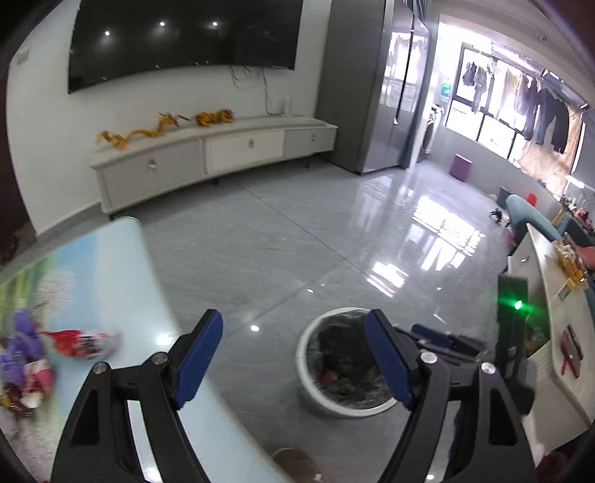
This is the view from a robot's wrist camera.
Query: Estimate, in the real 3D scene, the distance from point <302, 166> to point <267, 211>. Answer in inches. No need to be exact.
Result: They're about 31 in apart.
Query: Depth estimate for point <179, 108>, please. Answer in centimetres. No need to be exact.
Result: Roughly 107 cm from the viewpoint.
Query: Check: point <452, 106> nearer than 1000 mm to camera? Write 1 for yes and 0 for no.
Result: 0
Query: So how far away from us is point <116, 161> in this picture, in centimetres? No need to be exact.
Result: Estimated at 78 cm.
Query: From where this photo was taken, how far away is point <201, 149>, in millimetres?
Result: It's 1102 mm away.
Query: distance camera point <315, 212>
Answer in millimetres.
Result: The camera is 1300 mm from point <315, 212>.
